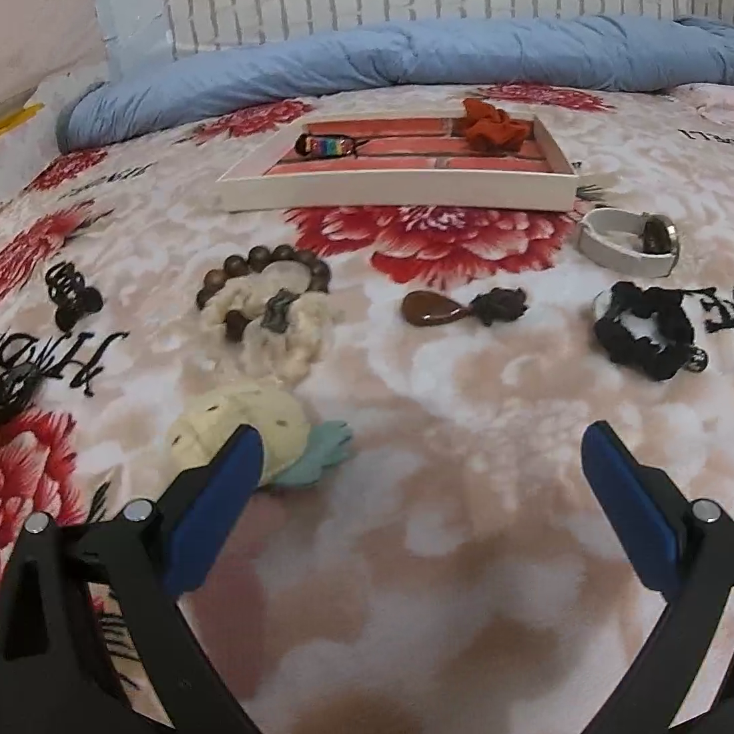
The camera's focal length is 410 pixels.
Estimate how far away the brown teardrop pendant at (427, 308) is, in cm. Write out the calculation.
Real span ≈ 4.1 cm
Edge pixels: (401, 308), (470, 308)
Apparent span = 470 − 401 = 69 px
Depth = focal length × real span ÷ apparent span = 410 × 4.1 ÷ 69 = 24.4 cm
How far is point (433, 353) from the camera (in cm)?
21.8
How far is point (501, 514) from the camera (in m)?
0.136
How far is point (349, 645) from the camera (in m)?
0.098
